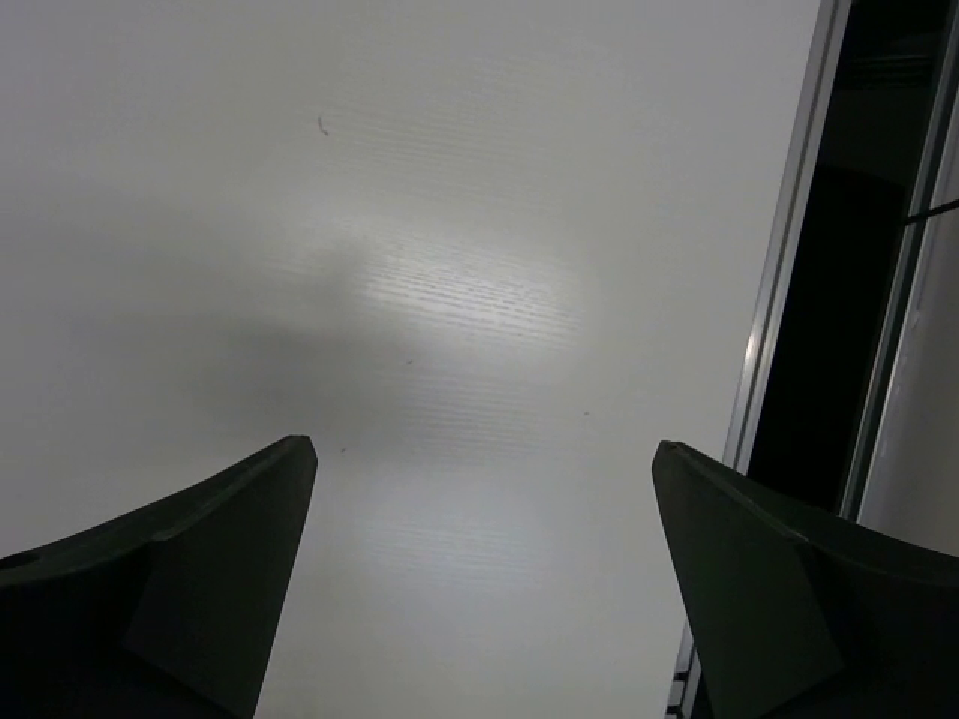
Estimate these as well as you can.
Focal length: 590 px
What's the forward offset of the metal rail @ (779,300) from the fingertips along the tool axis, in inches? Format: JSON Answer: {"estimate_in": 9.1}
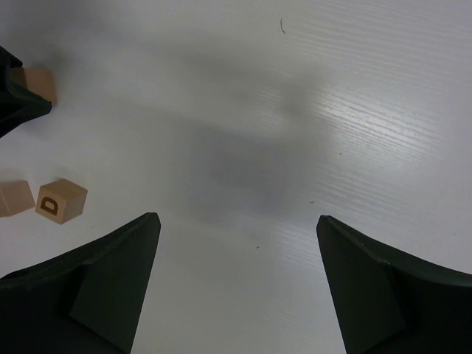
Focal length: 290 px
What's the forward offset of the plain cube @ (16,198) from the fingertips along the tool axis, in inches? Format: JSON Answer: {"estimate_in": 4.0}
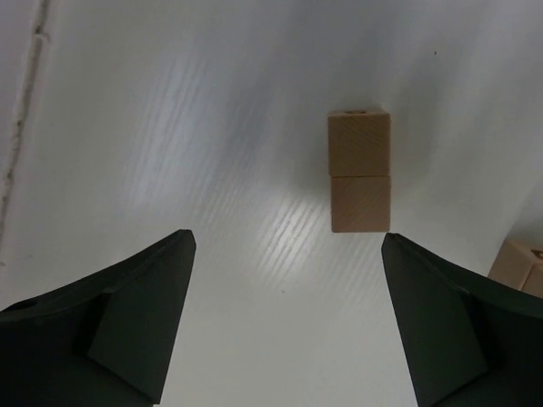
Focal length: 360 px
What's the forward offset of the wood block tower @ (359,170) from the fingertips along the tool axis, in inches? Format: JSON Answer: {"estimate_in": 1.6}
